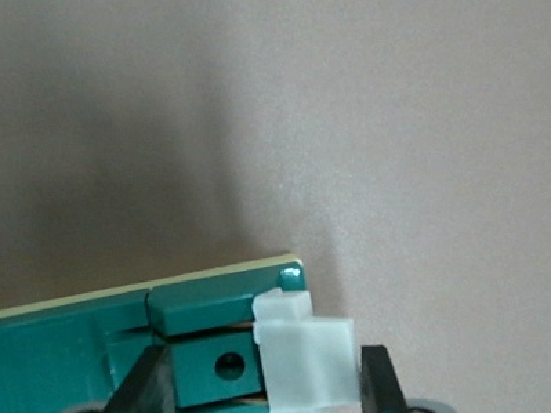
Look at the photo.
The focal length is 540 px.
Question: Q: distance between the surface at 435,304 and the surface at 369,258, in inches? Tell me briefly.
Answer: Looks like 1.3 inches.

Question: distance camera the surface at 285,406
(in inches) Tell me briefly.
Answer: Its depth is about 6.1 inches.

Question: What's the range from the camera to the surface at 120,50, in inches? Tell me briefly.
Answer: 7.7 inches from the camera.

Question: Depth of the surface at 435,304 from the viewer, in inches? Tell me briefly.
Answer: The camera is 8.4 inches from the surface at 435,304.

Question: From this vantage point, how far off is the surface at 137,119, in inches? Tell me briefly.
Answer: Maybe 7.7 inches.

Question: Measure how far the surface at 426,192 and the surface at 120,50 are from each other. (in inches) Tell me briefly.
Answer: Looks like 5.0 inches.

Question: How far is the surface at 256,203 from me, looking through this camera, in inches? Tell me briefly.
Answer: That's 8.0 inches.

